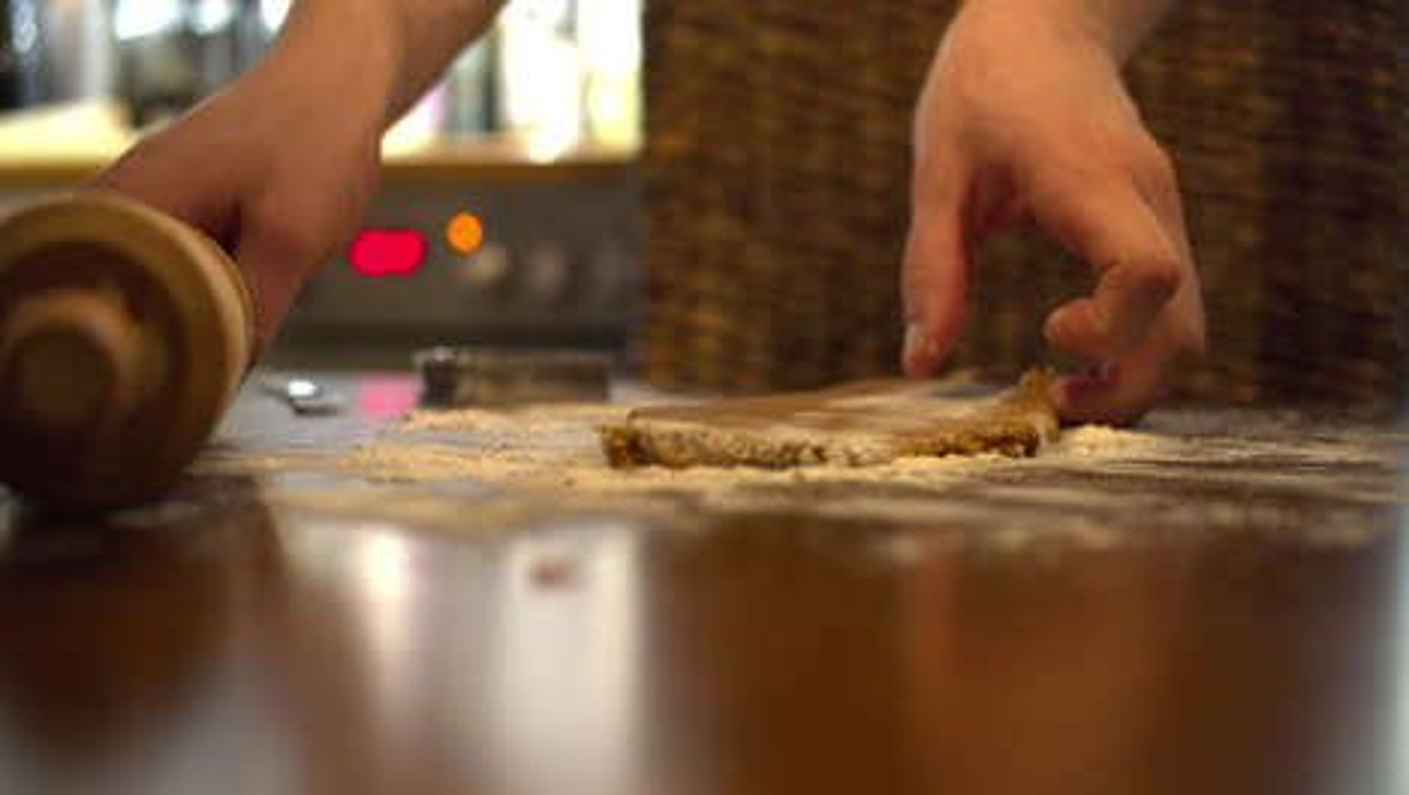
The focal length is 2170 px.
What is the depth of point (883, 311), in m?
1.081
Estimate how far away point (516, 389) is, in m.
0.867
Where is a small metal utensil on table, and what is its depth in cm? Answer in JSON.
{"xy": [510, 377], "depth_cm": 87.0}
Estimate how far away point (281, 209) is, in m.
0.636
